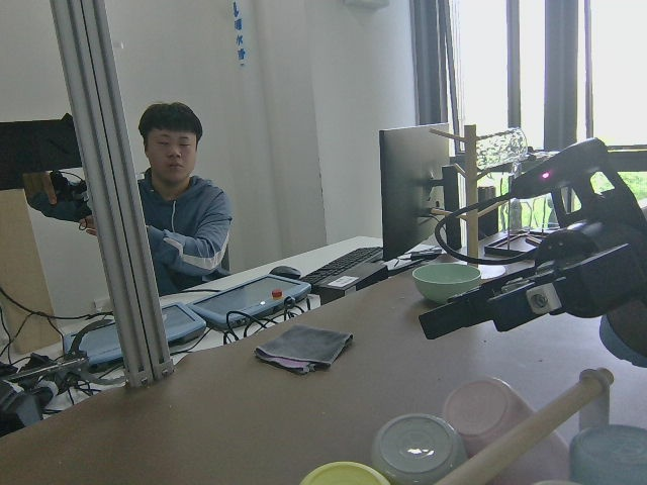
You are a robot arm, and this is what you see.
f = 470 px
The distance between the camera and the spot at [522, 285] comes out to twenty-nine centimetres.
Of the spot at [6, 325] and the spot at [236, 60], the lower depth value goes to the spot at [6, 325].
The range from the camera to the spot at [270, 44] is two hundred fifty-nine centimetres.
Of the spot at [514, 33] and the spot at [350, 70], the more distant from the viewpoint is the spot at [350, 70].
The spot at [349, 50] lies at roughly two hundred sixty-six centimetres from the camera.
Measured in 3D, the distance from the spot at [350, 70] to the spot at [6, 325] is two hundred eighteen centimetres.
